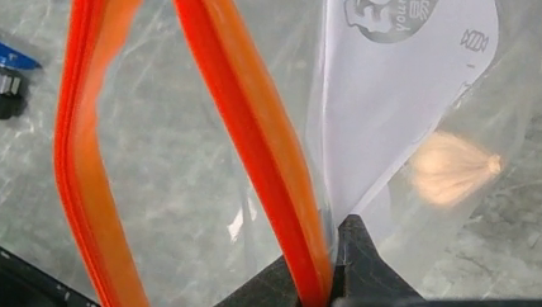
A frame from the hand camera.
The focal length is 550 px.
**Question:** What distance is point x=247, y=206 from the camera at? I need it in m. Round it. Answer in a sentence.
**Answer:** The estimated depth of point x=247, y=206 from the camera is 0.44 m.

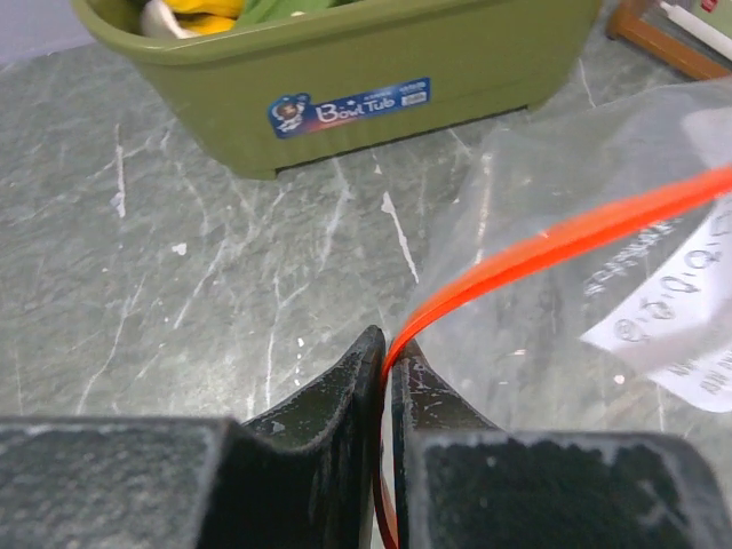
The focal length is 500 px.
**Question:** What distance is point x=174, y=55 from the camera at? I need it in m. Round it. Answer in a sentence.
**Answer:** The estimated depth of point x=174, y=55 from the camera is 0.29 m.

